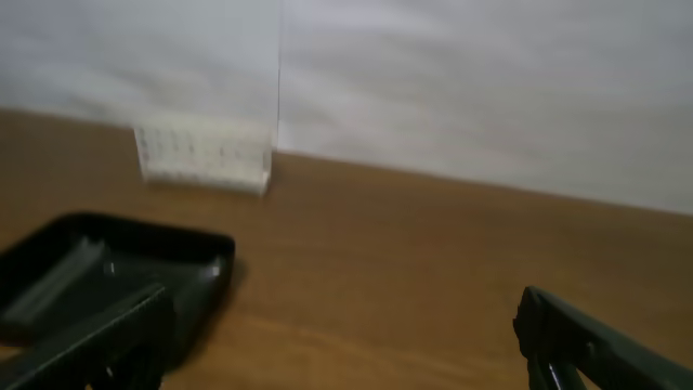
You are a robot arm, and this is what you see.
Which one's nearer, the spot at (x=507, y=304) or the spot at (x=645, y=117)?
spot at (x=507, y=304)
Quick one: depth of the spot at (x=522, y=223) in cm? A rough figure will do. Number only.
53
How far does the spot at (x=556, y=335) lie from the point of view of this shot in cm? A rough figure will do. Number only.
8
